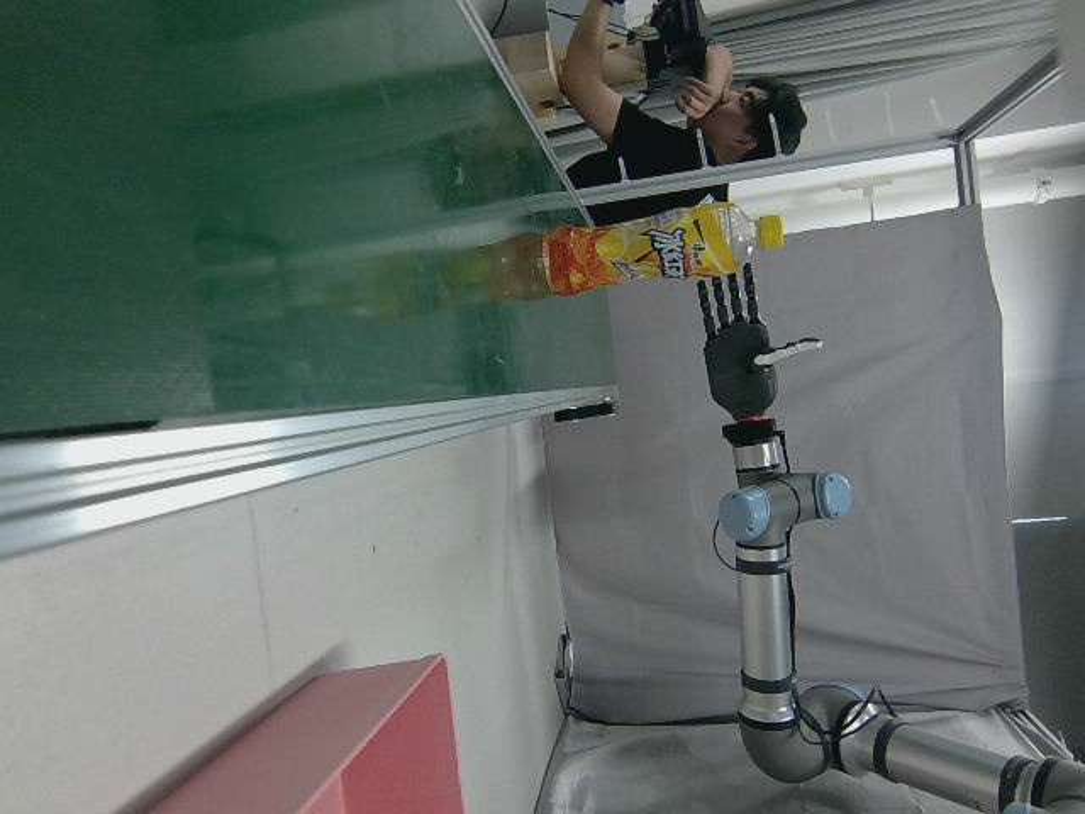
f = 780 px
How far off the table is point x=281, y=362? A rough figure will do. Roughly 0in
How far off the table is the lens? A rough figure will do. Roughly 4in
